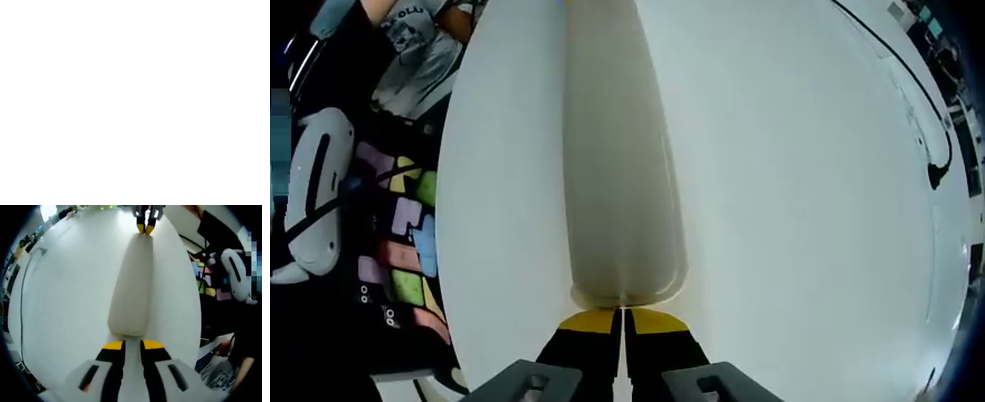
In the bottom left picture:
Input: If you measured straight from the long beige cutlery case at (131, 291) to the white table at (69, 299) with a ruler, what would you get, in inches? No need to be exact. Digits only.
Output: 5
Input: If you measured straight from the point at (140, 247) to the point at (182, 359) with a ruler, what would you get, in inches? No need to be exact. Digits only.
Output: 10
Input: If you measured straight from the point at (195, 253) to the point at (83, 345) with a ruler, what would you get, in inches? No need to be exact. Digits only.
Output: 19
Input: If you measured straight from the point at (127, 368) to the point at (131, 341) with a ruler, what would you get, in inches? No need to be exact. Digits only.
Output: 2
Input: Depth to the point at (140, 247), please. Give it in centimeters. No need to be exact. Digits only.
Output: 15
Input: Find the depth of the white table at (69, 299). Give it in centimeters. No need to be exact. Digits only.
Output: 14
